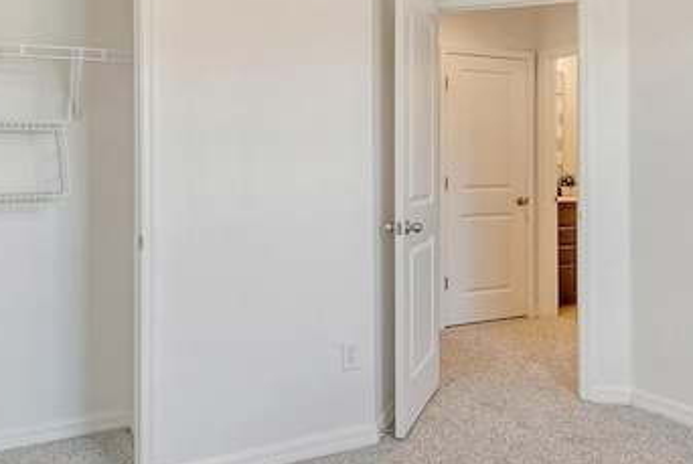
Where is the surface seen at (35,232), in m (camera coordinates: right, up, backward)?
(-1.30, 0.01, -2.74)

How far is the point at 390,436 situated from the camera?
2.82m

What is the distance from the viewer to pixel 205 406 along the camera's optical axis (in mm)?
2447

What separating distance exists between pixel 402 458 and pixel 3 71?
2243mm

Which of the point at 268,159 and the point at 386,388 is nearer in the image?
the point at 268,159

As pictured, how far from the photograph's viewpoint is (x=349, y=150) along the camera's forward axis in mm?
2623

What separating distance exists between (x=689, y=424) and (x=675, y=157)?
1190mm

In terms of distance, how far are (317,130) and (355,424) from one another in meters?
1.22

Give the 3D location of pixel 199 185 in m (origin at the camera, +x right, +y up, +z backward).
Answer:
(-0.54, 0.18, -2.36)

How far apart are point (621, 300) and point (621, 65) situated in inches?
44.9

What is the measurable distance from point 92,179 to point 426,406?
184 cm

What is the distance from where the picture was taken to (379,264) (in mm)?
2812

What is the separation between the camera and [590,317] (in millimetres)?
3172

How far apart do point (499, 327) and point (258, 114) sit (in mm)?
2814

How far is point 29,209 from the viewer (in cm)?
272

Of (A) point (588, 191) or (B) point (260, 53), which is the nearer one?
(B) point (260, 53)

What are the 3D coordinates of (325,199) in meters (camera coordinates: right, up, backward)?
(-0.08, 0.14, -2.60)

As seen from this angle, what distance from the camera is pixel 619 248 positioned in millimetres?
3119

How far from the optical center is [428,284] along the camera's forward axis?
3.15 metres

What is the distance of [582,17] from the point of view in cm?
304

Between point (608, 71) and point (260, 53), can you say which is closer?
point (260, 53)
